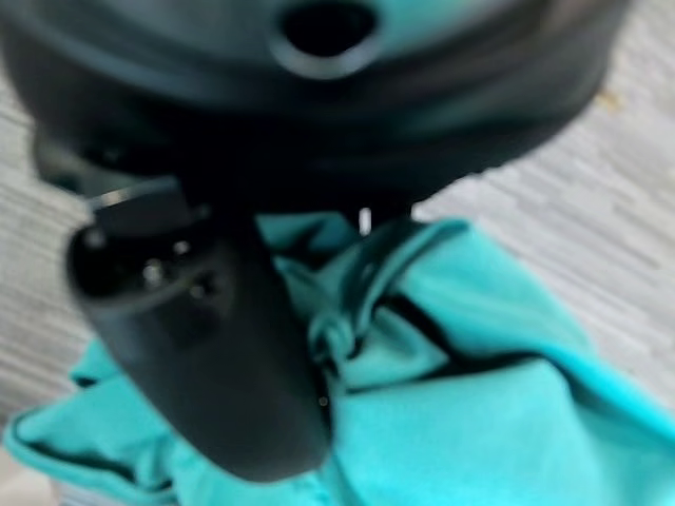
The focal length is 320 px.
[request] Determine whether the spot at (276,222) or the spot at (357,91) is closer to the camera. Return JSON.
[reply] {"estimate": "spot at (357,91)"}
[request] Determine whether the spot at (296,305) or the spot at (94,49) is closer to the camera. Return JSON.
[reply] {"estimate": "spot at (94,49)"}
[request] What's the camera's distance to the spot at (522,306)? Report lengths in cm. Return JSON.
[reply] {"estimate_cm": 8.1}
